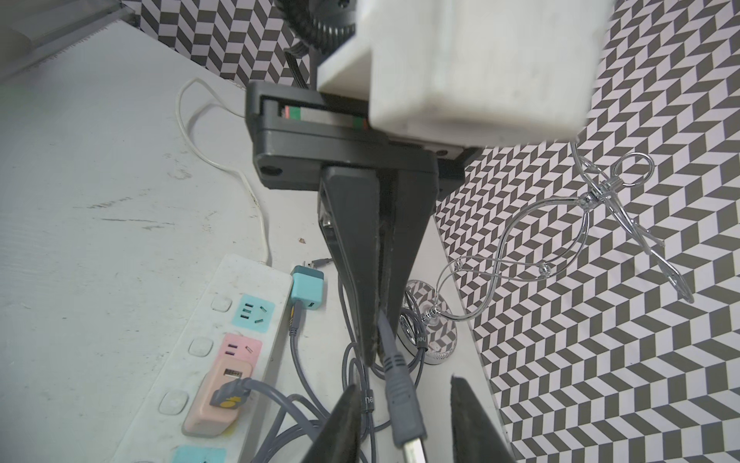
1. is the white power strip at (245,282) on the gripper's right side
nope
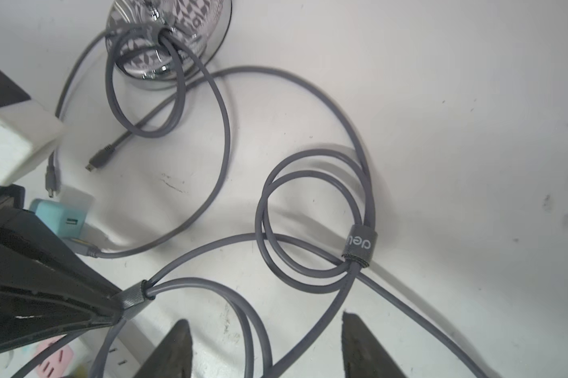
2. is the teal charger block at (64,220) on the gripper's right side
nope
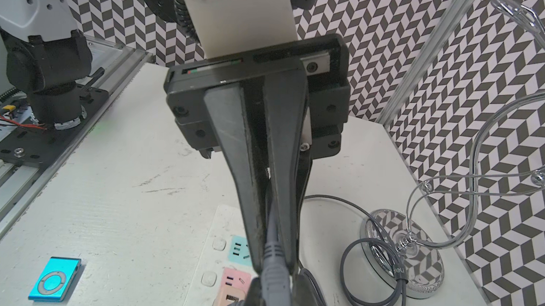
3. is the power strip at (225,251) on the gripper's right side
nope
